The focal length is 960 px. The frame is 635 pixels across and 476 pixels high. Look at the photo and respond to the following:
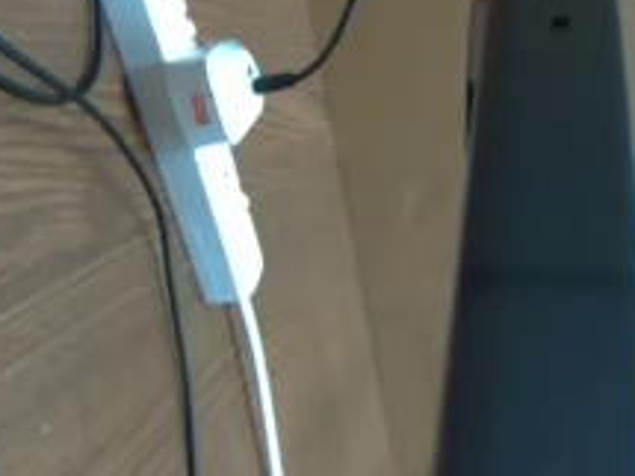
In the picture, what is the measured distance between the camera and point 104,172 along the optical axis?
505 millimetres

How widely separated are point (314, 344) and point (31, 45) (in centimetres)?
41.3

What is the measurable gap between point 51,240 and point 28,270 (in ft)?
0.085

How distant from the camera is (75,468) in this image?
43.1 centimetres

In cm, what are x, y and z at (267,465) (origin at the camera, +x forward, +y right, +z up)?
(64.8, -3.2, -15.3)

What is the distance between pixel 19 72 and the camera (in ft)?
1.474

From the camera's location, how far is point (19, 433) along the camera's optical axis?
397 mm

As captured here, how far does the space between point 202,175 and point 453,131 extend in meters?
0.467

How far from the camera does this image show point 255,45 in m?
0.793

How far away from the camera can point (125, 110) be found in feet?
1.770

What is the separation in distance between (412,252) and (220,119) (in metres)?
0.509

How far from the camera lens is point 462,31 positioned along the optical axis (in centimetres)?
96.7

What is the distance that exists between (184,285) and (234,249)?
4.1 centimetres

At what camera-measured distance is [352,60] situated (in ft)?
3.285

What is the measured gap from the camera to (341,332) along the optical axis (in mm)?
907

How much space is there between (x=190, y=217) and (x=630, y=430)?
52.4 cm

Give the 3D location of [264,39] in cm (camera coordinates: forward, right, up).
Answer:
(81.3, -3.9, 15.8)

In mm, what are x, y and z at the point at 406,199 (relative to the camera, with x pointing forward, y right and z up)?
(1007, 95, 39)
